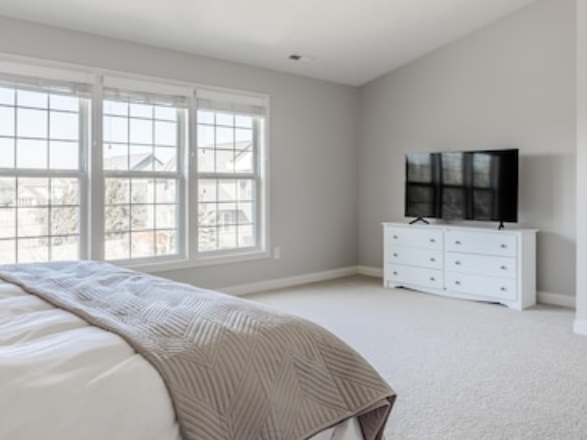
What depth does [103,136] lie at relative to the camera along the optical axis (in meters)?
4.24

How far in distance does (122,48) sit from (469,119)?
352cm

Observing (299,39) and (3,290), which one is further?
(299,39)

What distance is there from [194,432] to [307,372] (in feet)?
1.43

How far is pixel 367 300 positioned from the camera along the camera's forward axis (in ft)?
16.8

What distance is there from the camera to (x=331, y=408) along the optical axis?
161 cm

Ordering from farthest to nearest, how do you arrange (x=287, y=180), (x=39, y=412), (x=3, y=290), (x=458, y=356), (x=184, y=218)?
1. (x=287, y=180)
2. (x=184, y=218)
3. (x=458, y=356)
4. (x=3, y=290)
5. (x=39, y=412)

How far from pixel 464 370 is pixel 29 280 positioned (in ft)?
7.99

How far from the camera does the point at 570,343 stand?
3841 millimetres

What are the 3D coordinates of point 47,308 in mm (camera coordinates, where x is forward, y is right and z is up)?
(1795, -861, -306)

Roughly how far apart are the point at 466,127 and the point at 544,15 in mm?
1239

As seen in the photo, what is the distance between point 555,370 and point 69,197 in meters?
3.58

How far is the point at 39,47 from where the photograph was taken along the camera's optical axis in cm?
381

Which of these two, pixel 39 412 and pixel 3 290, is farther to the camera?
pixel 3 290

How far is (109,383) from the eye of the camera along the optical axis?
48.4 inches

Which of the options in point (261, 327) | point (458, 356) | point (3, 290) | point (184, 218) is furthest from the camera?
point (184, 218)

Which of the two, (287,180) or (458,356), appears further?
(287,180)

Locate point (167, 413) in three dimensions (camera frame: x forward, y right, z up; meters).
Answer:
(1.27, -0.31, -0.46)

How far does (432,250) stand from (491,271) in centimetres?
61

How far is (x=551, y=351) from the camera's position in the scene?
366cm

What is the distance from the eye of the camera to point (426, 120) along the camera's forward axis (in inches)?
232

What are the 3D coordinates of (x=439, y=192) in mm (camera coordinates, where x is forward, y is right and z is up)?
(5468, 1451, 287)

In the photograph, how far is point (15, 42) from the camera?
368cm
